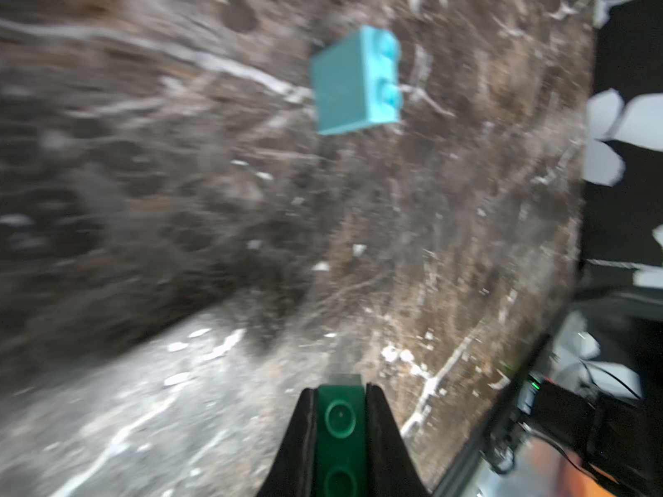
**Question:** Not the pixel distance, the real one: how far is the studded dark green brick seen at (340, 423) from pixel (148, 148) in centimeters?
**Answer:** 10.7 cm.

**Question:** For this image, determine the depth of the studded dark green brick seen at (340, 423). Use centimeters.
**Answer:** 7.6 cm.

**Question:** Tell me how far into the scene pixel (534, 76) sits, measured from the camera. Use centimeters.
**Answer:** 27.8 cm.

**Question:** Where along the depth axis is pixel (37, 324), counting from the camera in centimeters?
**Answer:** 9.1 cm.

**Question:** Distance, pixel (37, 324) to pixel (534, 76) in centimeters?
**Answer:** 40.2 cm.

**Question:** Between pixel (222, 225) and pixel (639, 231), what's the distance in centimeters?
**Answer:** 66.9 cm.

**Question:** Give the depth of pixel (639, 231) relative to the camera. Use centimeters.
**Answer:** 46.7 cm.

